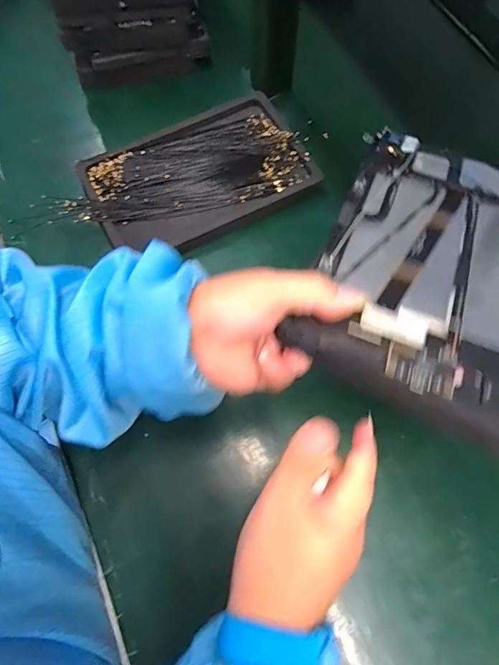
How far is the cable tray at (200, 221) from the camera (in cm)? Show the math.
Opposite edges: (107, 239), (312, 159)
True size ≈ 25.6 cm
Size in the image = √((312 - 107)² + (239 - 159)²) = 220 px
Focal length ≈ 410 px
Depth = focal length · true size / size in the image = 410 · 25.6 / 220 = 47.7 cm
